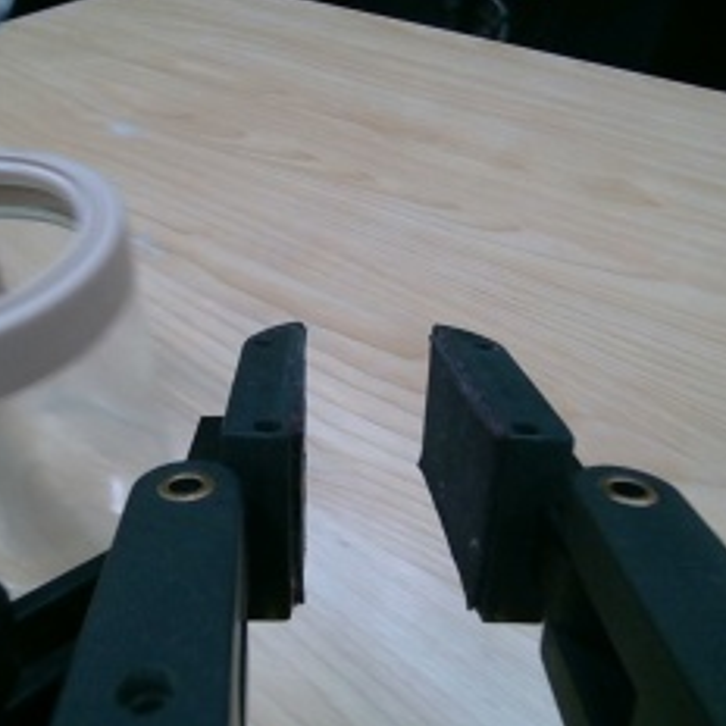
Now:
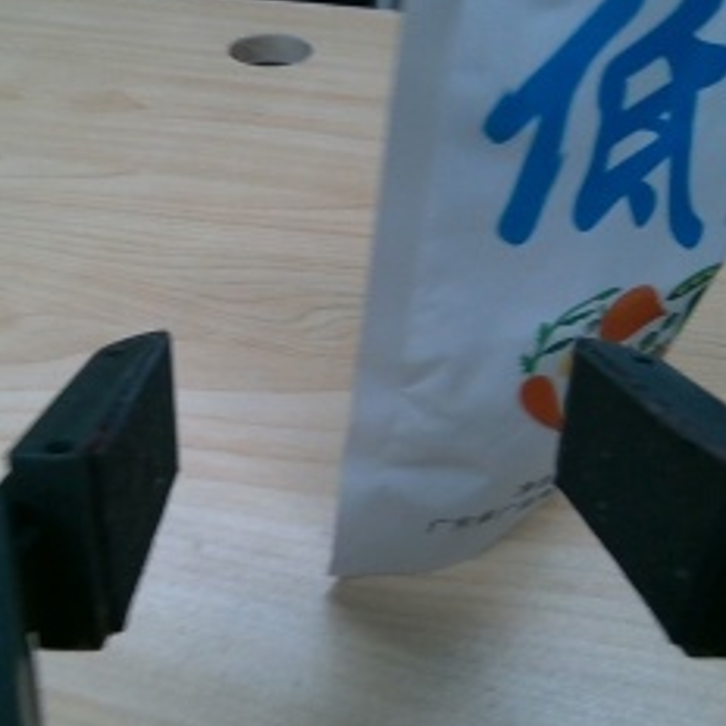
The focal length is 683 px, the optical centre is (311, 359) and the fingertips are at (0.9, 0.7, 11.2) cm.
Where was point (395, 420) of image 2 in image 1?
out of view
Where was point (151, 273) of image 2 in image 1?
[712, 404]
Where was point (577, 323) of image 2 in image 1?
out of view
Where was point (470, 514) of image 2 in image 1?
out of view
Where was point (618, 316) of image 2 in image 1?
out of view
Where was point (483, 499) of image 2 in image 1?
out of view
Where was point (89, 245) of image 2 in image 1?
[635, 352]
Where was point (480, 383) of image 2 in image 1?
out of view
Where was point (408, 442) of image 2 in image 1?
out of view
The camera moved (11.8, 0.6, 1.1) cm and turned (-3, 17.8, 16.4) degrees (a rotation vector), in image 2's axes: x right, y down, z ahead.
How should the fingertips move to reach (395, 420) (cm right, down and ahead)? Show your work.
Same point in image 1: out of view, so can't triangulate
Depth ~ 12.8 cm
Right of the camera = (x - centre x) * depth / focal length = (395 - 311) * 12.8 / 683 = 1.6 cm
Down from the camera = (y - centre y) * depth / focal length = (420 - 359) * 12.8 / 683 = 1.1 cm
From the fingertips = (right, down, depth) - fingertips = (1.6, 1.1, 12.8) - (0.9, 0.7, 11.2) = (0.7, 0.4, 1.6) cm
Between the fingers? maybe
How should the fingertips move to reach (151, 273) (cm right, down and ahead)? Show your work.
Same point in image 1: (712, 404)
Lens distortion: small
Without the rotation = (712, 404) rotated by (3, -17.8, -16.4) degrees = (459, 292)
Disparity in x = 459 - 151 = 308 px
Pixels from centre = 459 - 311 = 148 px
Depth = (focal length * move right - pixels from centre * move ahead) / disparity = (683 * 11.8 - 148 * 1.1) / 308 = (8059.4 - 162.8) / 308 = 7896.6 / 308 = 25.6 cm
Right of the camera = (x - centre x) * depth / focal length = (151 - 311) * 25.6 / 683 = -6.0 cm
Down from the camera = (y - centre y) * depth / focal length = (273 - 359) * 25.6 / 683 = -3.2 cm
From the fingertips = (right, down, depth) - fingertips = (-6.0, -3.2, 25.6) - (0.9, 0.7, 11.2) = (-6.9, -3.9, 14.4) cm
Between the fingers? no
